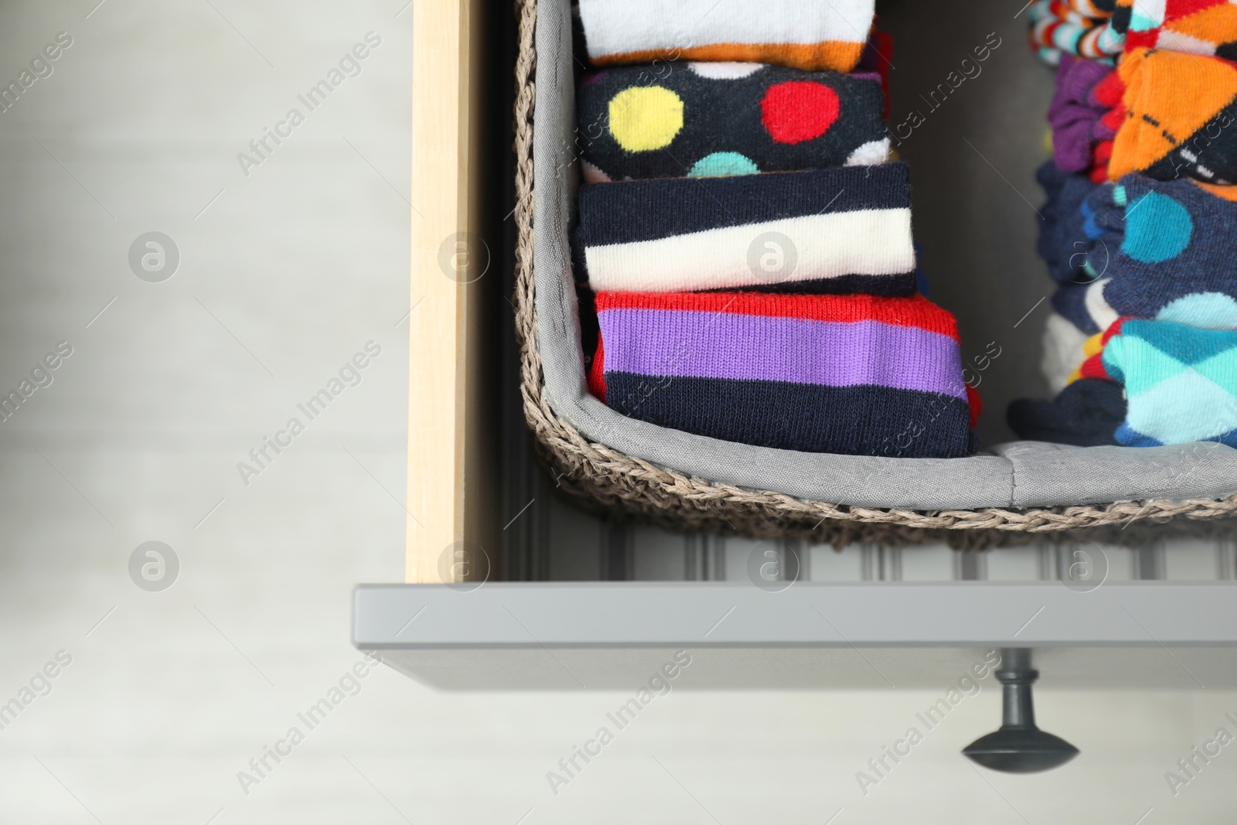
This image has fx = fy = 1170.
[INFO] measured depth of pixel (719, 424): 0.298 m
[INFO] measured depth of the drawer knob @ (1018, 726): 0.318 m
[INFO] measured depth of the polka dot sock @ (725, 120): 0.316 m
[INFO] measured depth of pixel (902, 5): 0.404 m
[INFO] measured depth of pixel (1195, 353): 0.314 m
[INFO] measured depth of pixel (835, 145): 0.316 m
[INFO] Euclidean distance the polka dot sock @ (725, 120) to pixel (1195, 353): 0.141 m
